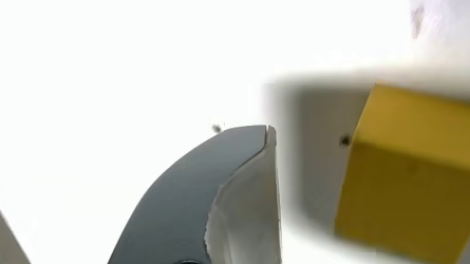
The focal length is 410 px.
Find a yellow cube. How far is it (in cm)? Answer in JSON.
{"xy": [424, 165], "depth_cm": 11.4}
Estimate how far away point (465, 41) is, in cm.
12.9
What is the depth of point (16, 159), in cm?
25.8
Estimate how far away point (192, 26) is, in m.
0.16
